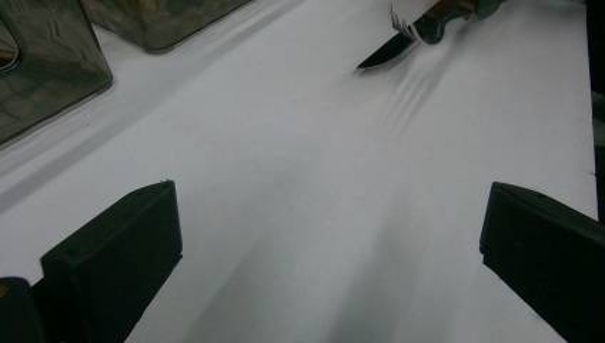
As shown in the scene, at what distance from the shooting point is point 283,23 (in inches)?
9.45

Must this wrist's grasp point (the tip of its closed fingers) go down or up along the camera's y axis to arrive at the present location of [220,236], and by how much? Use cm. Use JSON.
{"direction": "down", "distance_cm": 2.0}

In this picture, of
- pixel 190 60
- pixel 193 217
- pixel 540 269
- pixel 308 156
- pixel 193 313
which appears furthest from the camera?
pixel 190 60

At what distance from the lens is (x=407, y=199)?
15.5 cm

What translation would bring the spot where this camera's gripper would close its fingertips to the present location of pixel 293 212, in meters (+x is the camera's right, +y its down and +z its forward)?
(-0.014, 0.011, 0.029)

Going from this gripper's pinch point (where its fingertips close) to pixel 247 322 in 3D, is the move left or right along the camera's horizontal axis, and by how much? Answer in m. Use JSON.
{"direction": "left", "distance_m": 0.030}

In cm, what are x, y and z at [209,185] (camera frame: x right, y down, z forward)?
(-4.4, 0.6, 14.6)

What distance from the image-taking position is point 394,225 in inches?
5.70

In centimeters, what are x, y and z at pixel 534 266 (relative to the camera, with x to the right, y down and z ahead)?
(5.1, 2.1, 6.8)

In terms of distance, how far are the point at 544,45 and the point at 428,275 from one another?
10.17 inches

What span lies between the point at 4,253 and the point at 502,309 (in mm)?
198

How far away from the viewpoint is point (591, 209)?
16.4 cm

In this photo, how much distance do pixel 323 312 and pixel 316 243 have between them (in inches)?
1.10

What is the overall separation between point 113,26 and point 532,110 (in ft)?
0.94

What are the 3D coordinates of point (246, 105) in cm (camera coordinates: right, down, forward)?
(-3.3, -3.9, 18.1)

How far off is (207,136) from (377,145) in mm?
93

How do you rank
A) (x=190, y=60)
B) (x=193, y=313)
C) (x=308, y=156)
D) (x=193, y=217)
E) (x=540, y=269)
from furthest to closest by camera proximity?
(x=190, y=60) > (x=308, y=156) > (x=193, y=217) > (x=193, y=313) > (x=540, y=269)

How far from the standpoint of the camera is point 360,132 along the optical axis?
0.585 feet

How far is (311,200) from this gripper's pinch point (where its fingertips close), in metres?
0.04

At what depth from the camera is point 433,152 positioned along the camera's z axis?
0.577 ft

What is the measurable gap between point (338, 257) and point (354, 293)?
0.051 ft

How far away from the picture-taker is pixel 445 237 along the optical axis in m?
0.14

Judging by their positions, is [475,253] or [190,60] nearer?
[475,253]

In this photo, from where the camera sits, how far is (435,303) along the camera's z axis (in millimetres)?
125

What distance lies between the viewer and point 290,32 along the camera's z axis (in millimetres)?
234

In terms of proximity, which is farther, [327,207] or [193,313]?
[327,207]
